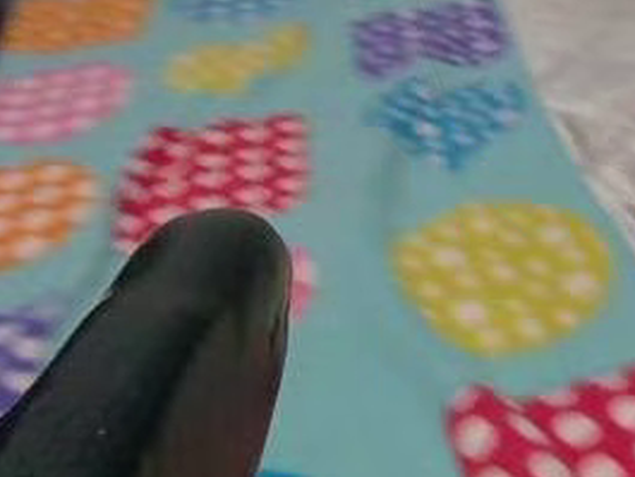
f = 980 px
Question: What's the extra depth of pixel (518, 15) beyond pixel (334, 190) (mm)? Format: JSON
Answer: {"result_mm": 201}

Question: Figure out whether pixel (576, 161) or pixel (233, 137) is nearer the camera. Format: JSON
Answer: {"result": "pixel (576, 161)"}

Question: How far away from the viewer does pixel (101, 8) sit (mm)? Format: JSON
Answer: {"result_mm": 1010}

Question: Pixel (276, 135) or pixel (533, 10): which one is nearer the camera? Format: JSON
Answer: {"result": "pixel (276, 135)"}

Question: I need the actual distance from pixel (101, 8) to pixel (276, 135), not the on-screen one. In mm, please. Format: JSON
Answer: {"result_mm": 359}

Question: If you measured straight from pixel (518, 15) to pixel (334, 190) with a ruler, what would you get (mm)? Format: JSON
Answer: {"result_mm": 314}

